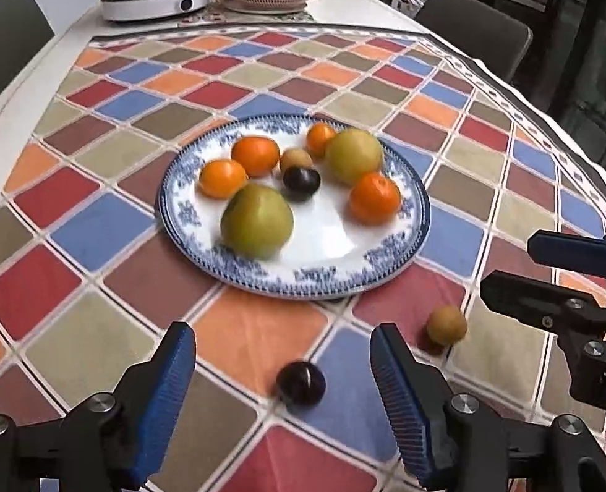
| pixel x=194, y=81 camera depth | 445 millimetres |
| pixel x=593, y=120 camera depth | 1104 millimetres |
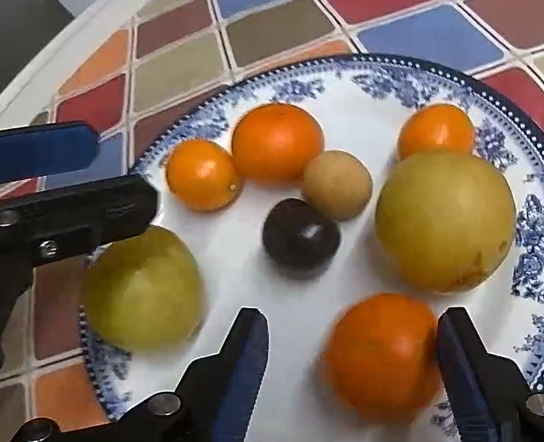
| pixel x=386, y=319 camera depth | 122 millimetres |
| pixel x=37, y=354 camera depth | 205 millimetres |
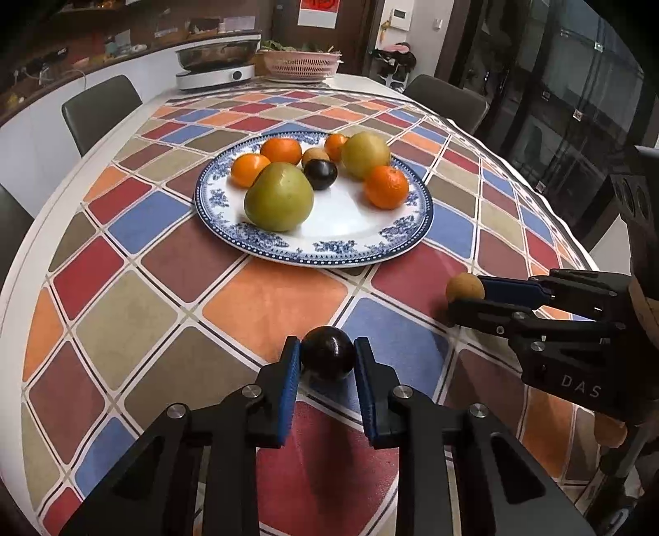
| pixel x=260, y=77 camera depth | 637 millimetres |
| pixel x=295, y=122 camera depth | 335 millimetres |
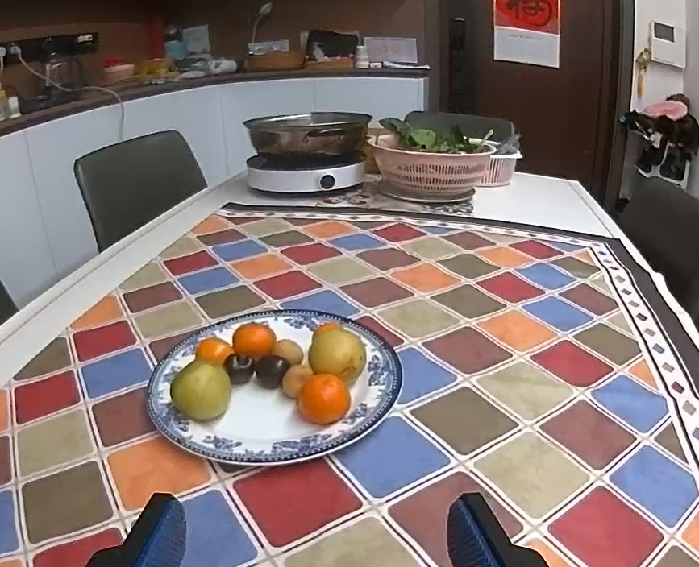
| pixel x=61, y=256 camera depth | 1228 millimetres |
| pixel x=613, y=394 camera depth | 406 millimetres |
